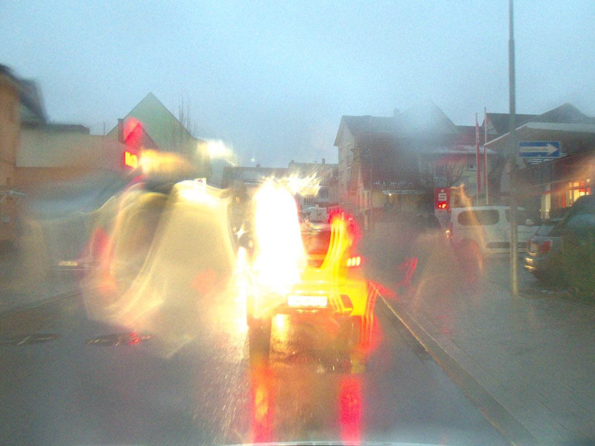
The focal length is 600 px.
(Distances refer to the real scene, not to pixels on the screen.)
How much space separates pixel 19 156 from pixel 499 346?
24783 millimetres

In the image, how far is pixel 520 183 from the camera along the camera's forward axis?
37.1 feet

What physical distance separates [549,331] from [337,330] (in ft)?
8.95

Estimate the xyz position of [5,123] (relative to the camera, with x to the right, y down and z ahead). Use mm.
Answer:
(-12373, -4023, 25781)

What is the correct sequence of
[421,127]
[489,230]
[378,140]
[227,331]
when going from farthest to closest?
[421,127]
[378,140]
[489,230]
[227,331]

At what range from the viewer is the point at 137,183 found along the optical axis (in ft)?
108

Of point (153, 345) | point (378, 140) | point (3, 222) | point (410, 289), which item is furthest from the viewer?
point (378, 140)

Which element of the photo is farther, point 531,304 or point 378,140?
point 378,140

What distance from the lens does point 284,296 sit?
25.0 ft

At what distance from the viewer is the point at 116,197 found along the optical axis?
95.6ft

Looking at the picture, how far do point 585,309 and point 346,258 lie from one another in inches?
167

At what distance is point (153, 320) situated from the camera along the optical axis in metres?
9.06

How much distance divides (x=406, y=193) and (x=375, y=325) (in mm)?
46400

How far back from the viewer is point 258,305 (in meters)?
7.73

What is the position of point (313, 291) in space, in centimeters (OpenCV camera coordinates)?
(20, 82, 761)

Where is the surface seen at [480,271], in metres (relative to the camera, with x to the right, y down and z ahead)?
(4.97, 1.25, 16.22)

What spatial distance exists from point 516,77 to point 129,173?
2341 cm

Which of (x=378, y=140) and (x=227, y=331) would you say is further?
(x=378, y=140)

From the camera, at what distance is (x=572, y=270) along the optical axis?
421 inches

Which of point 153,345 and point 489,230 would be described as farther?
point 489,230

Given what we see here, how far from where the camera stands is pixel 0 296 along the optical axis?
40.1 ft

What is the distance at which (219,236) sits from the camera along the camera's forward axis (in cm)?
3592

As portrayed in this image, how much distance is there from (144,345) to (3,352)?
164cm
